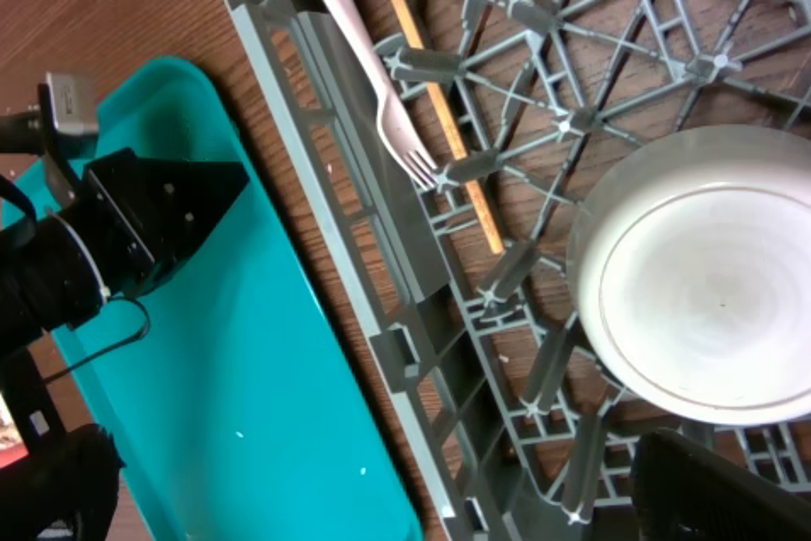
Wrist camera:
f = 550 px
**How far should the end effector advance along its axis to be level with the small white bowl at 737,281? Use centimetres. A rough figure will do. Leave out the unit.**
10

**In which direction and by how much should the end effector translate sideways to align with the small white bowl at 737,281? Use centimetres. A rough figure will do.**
12 right

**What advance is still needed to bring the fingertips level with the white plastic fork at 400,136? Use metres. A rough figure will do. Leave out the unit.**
0.23

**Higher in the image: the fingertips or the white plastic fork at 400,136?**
the white plastic fork at 400,136

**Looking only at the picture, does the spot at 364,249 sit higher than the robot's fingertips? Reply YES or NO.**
YES

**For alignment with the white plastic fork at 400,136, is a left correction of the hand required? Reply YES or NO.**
NO

